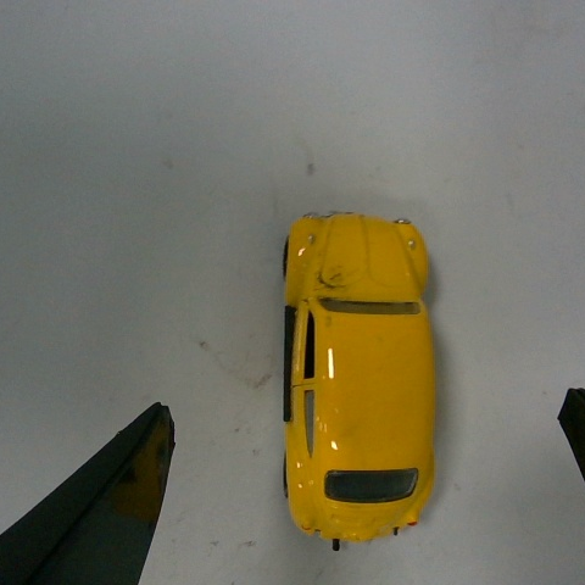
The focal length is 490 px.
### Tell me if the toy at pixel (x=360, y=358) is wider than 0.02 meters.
yes

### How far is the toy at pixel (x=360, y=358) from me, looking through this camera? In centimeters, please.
13.5

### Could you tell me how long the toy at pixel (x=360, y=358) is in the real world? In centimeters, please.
9.9

